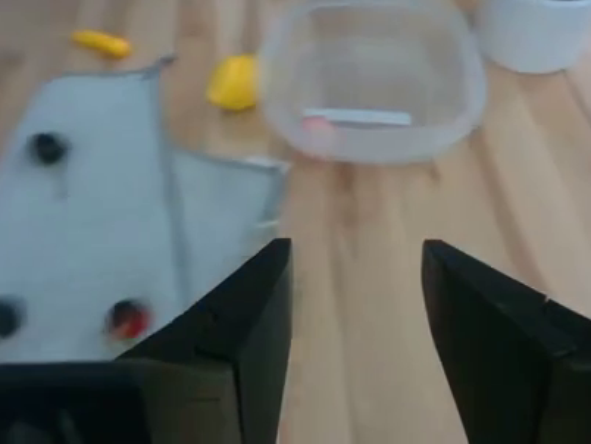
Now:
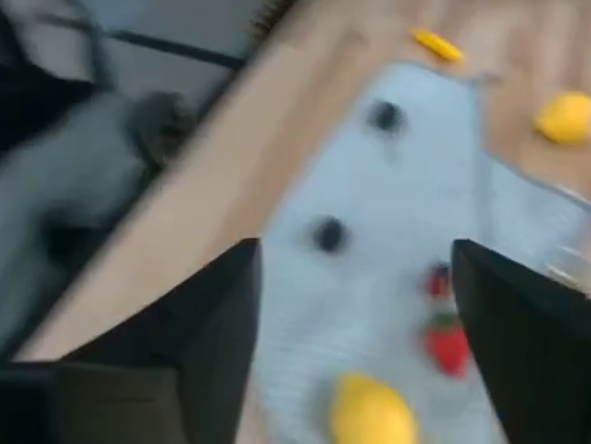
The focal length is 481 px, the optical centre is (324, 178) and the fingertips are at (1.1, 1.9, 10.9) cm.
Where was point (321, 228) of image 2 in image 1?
out of view
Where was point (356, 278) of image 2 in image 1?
[36, 356]
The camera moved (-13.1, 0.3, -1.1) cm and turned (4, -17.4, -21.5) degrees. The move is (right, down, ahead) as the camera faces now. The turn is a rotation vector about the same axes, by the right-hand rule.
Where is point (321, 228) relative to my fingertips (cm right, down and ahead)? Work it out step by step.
In image 1: out of view, so can't triangulate
Depth by eye ~ 33.8 cm
Right of the camera = (x - centre x) * depth / focal length = (321 - 324) * 33.8 / 481 = -0.2 cm
Down from the camera = (y - centre y) * depth / focal length = (228 - 178) * 33.8 / 481 = 3.5 cm
From the fingertips = (right, down, depth) - fingertips = (-0.2, 3.5, 33.8) - (1.1, 1.9, 10.9) = (-1.3, 1.6, 22.9) cm
Between the fingers? no
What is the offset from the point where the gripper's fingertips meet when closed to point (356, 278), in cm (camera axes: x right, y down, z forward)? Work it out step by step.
In image 1: (36, 356)
Lens distortion: small
Corrected for the turn = (36, 356) rotated by (-4, 17.4, 21.5) degrees = (159, 287)
Shift in x = 159 - 356 = -197 px
Pixels from centre = 159 - 324 = -165 px
Depth = (focal length * move right - pixels from centre * move ahead) / shift = (481 * (-13.1) - (-165) * (-1.1)) / (-197) = (-6301.1 - 181.5) / (-197) = -6482.6 / (-197) = 32.9 cm
Right of the camera = (x - centre x) * depth / focal length = (356 - 324) * 32.9 / 481 = 2.2 cm
Down from the camera = (y - centre y) * depth / focal length = (278 - 178) * 32.9 / 481 = 6.8 cm
From the fingertips = (right, down, depth) - fingertips = (2.2, 6.8, 32.9) - (1.1, 1.9, 10.9) = (1.1, 4.9, 22.0) cm
Between the fingers? no
